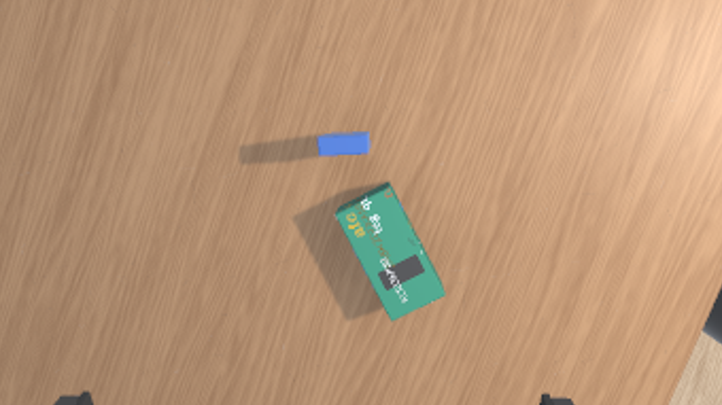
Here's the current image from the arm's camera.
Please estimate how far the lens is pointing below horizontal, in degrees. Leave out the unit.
81
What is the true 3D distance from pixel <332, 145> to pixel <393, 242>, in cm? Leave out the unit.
8
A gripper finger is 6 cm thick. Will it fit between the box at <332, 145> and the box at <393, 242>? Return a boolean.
false
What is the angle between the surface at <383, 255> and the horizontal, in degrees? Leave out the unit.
0
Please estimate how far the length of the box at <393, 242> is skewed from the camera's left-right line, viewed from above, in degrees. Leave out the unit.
62
